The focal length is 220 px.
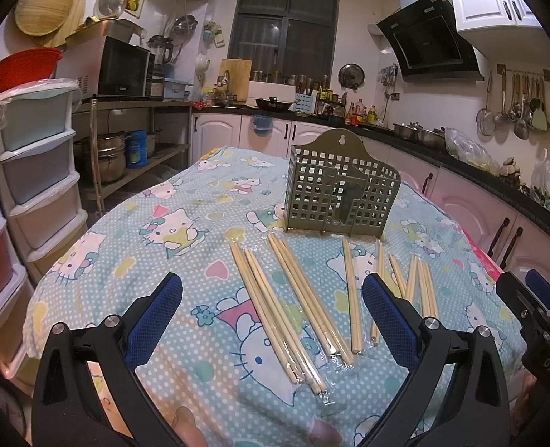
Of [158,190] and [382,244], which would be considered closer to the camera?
[382,244]

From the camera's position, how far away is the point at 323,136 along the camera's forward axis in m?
0.34

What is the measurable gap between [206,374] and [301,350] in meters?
0.08

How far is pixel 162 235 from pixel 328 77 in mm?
2409

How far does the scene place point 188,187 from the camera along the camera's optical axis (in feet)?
1.41

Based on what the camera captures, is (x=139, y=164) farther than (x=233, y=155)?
Yes

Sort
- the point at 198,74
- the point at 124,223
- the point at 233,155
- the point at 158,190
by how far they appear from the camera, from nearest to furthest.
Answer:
the point at 124,223 < the point at 158,190 < the point at 233,155 < the point at 198,74

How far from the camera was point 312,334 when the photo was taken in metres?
0.18

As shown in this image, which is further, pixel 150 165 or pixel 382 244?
pixel 150 165

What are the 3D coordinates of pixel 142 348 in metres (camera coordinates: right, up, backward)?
(-0.048, -0.046, -0.061)

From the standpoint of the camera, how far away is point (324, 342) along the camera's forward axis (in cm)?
17.3

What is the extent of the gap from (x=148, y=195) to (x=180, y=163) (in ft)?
4.94

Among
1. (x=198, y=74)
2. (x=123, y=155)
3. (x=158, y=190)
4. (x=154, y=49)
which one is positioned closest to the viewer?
(x=158, y=190)

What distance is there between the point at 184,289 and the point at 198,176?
0.36 metres

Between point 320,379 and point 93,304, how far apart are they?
8.50 inches

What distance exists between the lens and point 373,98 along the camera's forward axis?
1984mm

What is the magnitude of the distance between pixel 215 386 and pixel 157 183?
1377mm

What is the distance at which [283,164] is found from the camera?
2.345 feet

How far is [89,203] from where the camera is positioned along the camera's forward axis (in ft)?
2.16

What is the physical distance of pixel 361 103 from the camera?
1765 mm

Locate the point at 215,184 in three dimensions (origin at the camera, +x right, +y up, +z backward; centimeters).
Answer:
(-13.0, 8.6, -46.8)

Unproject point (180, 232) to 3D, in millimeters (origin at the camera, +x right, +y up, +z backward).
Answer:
(-131, -13, -289)

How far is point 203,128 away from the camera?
5.351ft
